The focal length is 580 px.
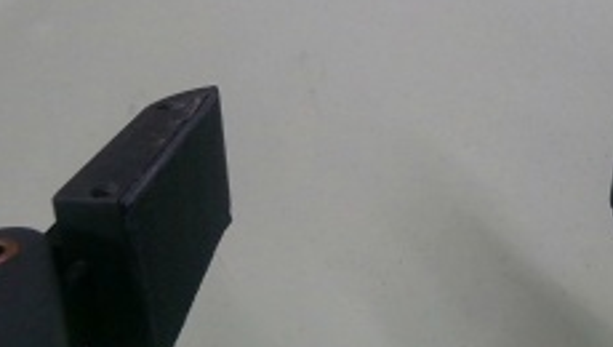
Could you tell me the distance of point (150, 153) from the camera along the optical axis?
83 millimetres

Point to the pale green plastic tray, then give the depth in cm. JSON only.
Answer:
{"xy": [17, 17], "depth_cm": 31.5}

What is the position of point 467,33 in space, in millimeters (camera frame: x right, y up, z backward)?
(56, 49, -195)

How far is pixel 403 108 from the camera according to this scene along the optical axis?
0.187 m

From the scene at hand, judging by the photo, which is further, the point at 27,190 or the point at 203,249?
the point at 27,190

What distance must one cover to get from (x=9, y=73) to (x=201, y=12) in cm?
9.7

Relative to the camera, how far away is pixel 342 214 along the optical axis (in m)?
0.172

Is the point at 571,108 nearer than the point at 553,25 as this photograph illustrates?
Yes

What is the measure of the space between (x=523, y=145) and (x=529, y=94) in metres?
0.019

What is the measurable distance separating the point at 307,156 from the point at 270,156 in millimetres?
14

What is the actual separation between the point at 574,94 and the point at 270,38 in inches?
4.72

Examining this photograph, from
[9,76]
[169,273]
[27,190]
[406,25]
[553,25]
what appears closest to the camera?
[169,273]

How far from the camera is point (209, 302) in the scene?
0.565ft

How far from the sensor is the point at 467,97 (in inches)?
7.05

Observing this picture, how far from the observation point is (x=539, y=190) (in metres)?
0.152

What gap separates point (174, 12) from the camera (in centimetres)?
26.8

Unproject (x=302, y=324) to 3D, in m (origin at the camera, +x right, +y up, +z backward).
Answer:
(0.000, -0.039, -0.157)

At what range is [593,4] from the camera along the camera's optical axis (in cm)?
18.1
